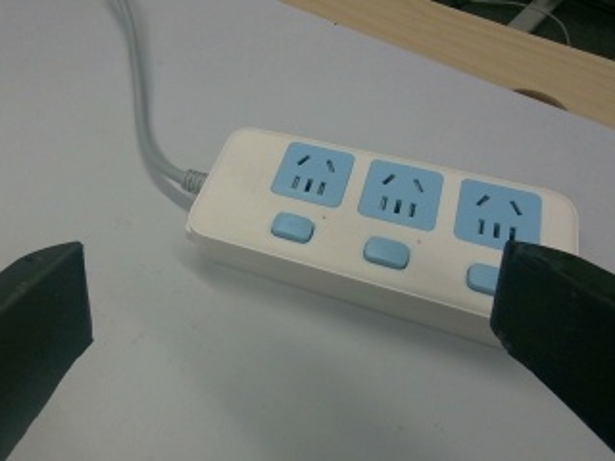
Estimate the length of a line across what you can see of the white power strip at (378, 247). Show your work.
Actual size ≈ 7.3 cm
Endpoints: (362, 303), (405, 160)
Apparent size = √((405 - 362)² + (303 - 160)²) = 149 px
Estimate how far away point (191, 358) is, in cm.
19.2
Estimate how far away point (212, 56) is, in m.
0.31
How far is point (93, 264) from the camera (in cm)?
22.3
